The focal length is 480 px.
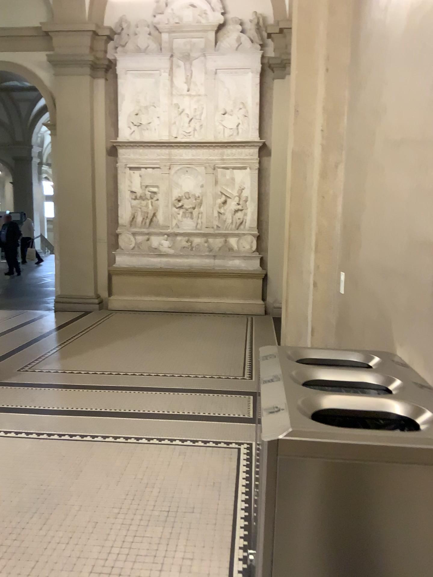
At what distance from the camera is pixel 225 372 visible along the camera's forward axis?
479cm

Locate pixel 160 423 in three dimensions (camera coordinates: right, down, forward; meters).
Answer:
(-0.44, 1.04, 3.66)

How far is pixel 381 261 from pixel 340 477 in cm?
134

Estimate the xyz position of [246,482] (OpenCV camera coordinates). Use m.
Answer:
(0.17, 1.14, 2.81)

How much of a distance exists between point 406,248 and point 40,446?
2728mm

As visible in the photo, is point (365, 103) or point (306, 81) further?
point (306, 81)

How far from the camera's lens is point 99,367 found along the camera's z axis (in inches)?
191

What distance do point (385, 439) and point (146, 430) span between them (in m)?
2.61

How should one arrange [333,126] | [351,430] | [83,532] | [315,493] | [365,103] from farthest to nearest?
1. [333,126]
2. [365,103]
3. [83,532]
4. [351,430]
5. [315,493]

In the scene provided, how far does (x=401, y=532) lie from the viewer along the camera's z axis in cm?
119

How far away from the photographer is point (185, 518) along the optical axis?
2514 mm

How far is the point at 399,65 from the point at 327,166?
1314 millimetres

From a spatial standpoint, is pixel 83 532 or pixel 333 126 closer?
pixel 83 532

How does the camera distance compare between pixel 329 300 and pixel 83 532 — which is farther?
pixel 329 300

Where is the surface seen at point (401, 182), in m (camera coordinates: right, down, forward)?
(0.76, -0.43, 1.99)

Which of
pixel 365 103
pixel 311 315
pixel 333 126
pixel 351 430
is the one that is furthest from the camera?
pixel 311 315

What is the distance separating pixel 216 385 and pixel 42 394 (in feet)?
5.08

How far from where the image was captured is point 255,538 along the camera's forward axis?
7.10ft

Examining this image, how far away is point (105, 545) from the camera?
2289mm

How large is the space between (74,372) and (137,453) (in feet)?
5.79

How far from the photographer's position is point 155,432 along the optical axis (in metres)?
3.52

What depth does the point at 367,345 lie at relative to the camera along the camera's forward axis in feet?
8.25

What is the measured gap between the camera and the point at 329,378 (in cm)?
172
